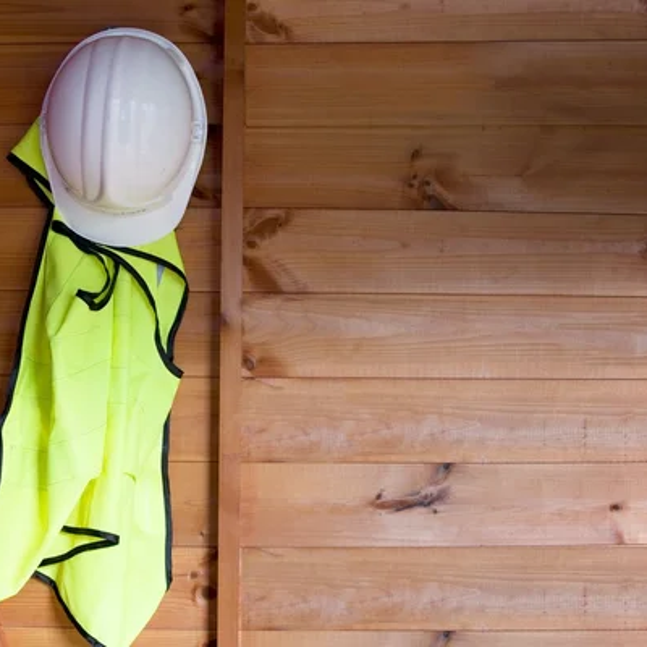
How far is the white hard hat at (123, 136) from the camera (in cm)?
127.4
